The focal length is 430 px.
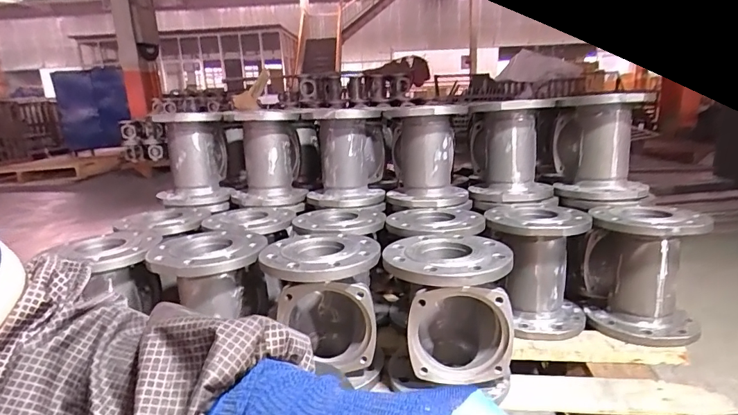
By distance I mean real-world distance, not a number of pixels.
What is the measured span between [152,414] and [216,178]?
39.31 inches

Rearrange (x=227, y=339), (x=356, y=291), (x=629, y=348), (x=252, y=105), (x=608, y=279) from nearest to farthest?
(x=227, y=339), (x=356, y=291), (x=629, y=348), (x=608, y=279), (x=252, y=105)

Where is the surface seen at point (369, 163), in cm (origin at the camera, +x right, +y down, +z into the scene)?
(0.1, -10.5, 102.9)

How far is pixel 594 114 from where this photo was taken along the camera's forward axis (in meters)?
0.901

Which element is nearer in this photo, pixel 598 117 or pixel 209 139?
pixel 598 117

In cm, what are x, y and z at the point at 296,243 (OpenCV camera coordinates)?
(-12.6, 6.2, 74.9)

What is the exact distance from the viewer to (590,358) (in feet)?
2.471

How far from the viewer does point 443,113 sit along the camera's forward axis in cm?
90.4

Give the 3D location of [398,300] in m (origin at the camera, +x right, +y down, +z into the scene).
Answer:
(0.069, 0.217, 1.010)

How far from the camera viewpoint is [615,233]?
2.595 ft

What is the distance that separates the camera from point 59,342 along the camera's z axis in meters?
0.219

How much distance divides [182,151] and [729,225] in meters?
1.933

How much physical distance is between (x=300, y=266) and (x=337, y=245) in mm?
106

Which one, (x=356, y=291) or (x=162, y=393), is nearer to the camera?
(x=162, y=393)

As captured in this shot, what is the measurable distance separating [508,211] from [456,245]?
0.837 feet

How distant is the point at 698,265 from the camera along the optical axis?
1.479 meters

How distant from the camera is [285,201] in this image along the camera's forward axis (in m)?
1.052

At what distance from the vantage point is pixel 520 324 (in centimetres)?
82.4

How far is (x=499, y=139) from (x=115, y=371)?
929mm

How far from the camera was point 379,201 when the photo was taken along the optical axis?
101.9 cm

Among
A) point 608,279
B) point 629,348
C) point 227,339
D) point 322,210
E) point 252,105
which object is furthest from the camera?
point 252,105

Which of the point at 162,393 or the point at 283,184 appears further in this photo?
the point at 283,184

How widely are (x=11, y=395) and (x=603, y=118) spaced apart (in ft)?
3.162
